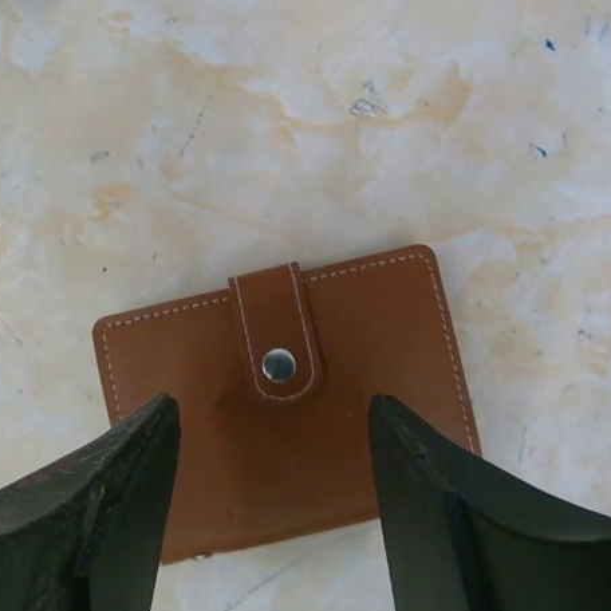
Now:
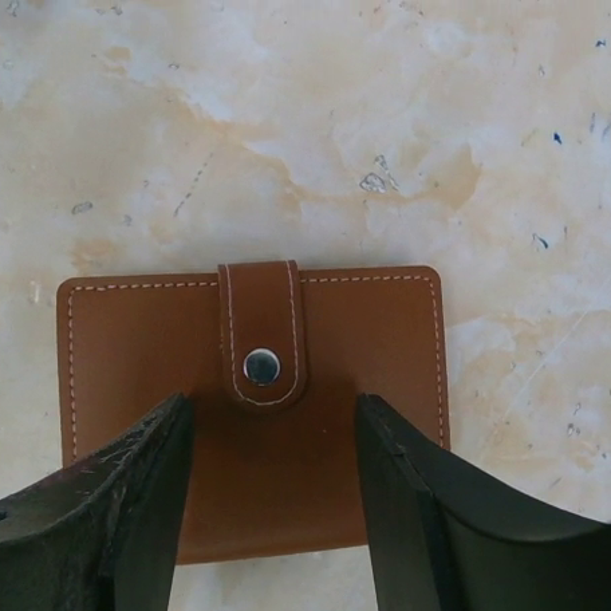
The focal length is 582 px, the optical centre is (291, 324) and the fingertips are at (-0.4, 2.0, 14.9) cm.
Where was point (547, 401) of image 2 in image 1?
[554, 308]
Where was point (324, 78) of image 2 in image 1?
[311, 14]
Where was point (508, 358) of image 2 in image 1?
[510, 267]
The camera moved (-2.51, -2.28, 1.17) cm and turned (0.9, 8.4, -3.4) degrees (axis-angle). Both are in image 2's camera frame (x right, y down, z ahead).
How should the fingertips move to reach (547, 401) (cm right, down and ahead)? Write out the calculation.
Same point in image 1: (554, 308)
Lens distortion: small
Without the rotation = (554, 308) rotated by (-0.9, -8.4, 3.4) degrees = (457, 330)
Parallax in x = 457 − 547 = -90 px
Pixels from centre = 457 − 291 = 166 px
Depth = (focal length × move right − pixels from centre × move ahead) / parallax = (582 × (-2.51) − 166 × 1.17) / (-90) = (-1460.82 − 194.22) / (-90) = -1655.04 / (-90) = 18.4 cm
Right of the camera = (x − centre x) × depth / focal length = (547 − 291) × 18.4 / 582 = 8.1 cm
Down from the camera = (y − centre y) × depth / focal length = (401 − 324) × 18.4 / 582 = 2.4 cm
From the fingertips = (right, down, depth) − fingertips = (8.1, 2.4, 18.4) − (-0.4, 2.0, 14.9) = (8.5, 0.4, 3.5) cm
Between the fingers? no
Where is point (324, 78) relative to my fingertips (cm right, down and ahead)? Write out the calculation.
Same point in image 1: (311, 14)
Lens distortion: small
Without the rotation = (311, 14) rotated by (-0.9, -8.4, 3.4) degrees = (244, 24)
Parallax in x = 244 − 324 = -80 px
Pixels from centre = 244 − 291 = -47 px
Depth = (focal length × move right − pixels from centre × move ahead) / parallax = (582 × (-2.51) − (-47) × 1.17) / (-80) = (-1460.82 − (-54.99)) / (-80) = -1405.83 / (-80) = 17.6 cm
Right of the camera = (x − centre x) × depth / focal length = (324 − 291) × 17.6 / 582 = 1.0 cm
Down from the camera = (y − centre y) × depth / focal length = (78 − 324) × 17.6 / 582 = -7.4 cm
From the fingertips = (right, down, depth) − fingertips = (1.0, -7.4, 17.6) − (-0.4, 2.0, 14.9) = (1.4, -9.4, 2.7) cm
Between the fingers? no
